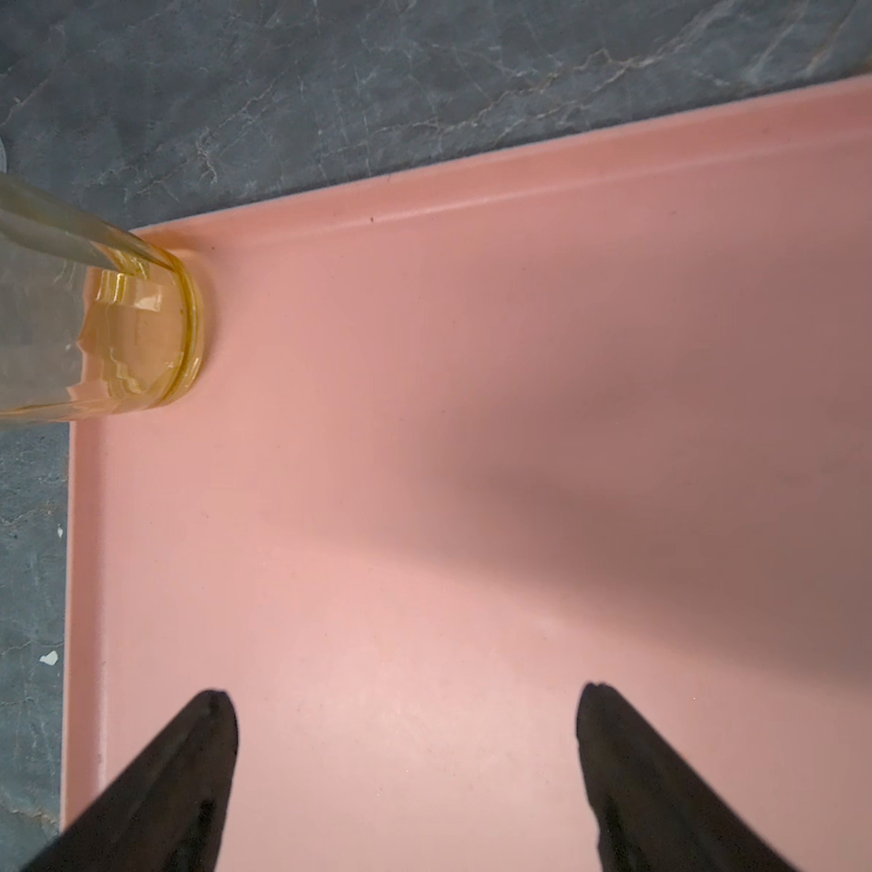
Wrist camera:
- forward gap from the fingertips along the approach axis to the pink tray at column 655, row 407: 67 mm
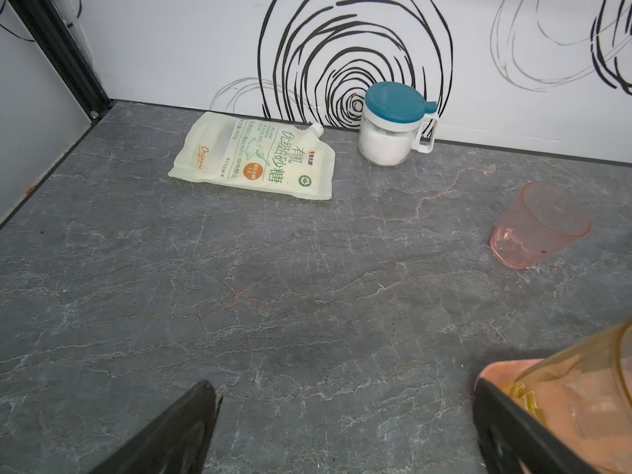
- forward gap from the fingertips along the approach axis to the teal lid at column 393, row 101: 333 mm
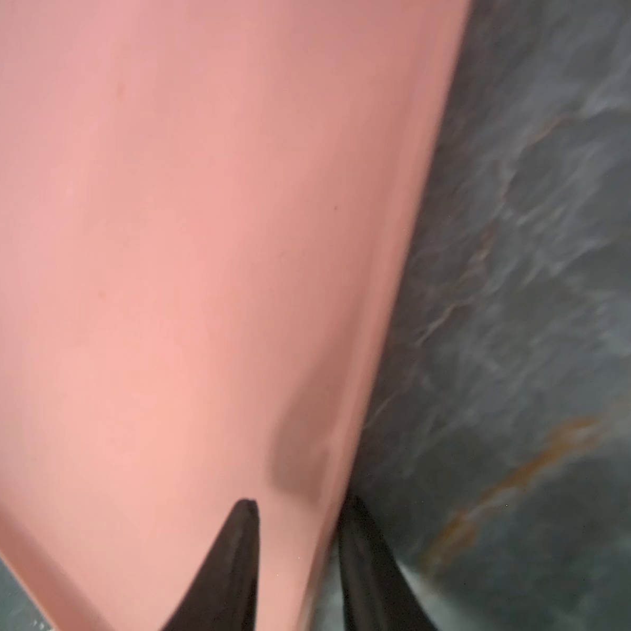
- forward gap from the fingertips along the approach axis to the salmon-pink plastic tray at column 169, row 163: 53 mm
